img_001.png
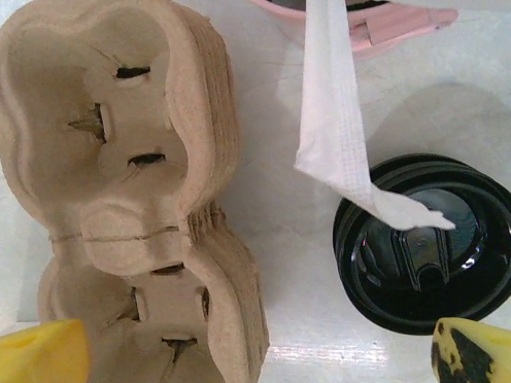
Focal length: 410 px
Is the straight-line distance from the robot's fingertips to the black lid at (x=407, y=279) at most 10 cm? No
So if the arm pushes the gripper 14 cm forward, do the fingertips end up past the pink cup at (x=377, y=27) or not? Yes
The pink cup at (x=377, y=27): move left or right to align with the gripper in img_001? left
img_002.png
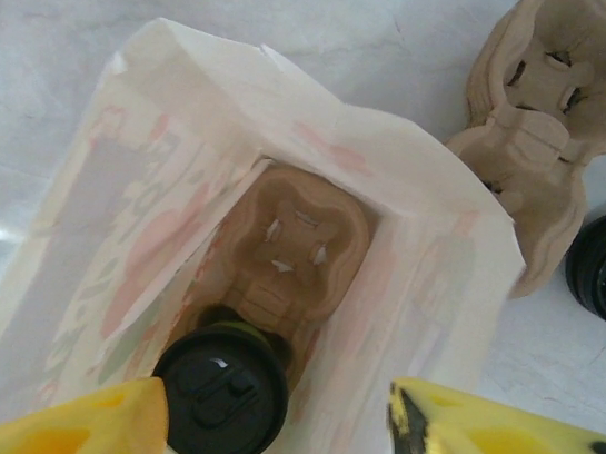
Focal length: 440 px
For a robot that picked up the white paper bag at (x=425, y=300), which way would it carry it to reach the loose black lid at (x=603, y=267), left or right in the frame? right
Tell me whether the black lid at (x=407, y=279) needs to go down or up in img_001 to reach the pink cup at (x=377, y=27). up
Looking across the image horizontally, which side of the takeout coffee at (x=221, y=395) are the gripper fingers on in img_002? right
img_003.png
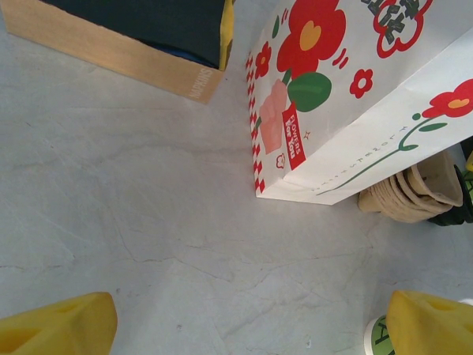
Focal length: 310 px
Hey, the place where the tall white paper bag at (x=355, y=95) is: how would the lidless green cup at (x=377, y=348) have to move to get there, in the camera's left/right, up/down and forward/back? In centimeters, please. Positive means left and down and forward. +5.9, -23.8, -10.0
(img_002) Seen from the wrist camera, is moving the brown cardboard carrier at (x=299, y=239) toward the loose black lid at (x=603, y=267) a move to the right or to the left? right
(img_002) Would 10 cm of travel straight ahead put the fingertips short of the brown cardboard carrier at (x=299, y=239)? Yes
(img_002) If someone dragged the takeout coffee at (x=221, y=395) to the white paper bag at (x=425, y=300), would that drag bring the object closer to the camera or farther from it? closer
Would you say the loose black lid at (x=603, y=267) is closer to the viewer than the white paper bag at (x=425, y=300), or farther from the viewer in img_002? farther
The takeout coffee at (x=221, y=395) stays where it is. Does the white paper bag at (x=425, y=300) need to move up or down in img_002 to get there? down
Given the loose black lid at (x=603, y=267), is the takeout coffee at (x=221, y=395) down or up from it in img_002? down
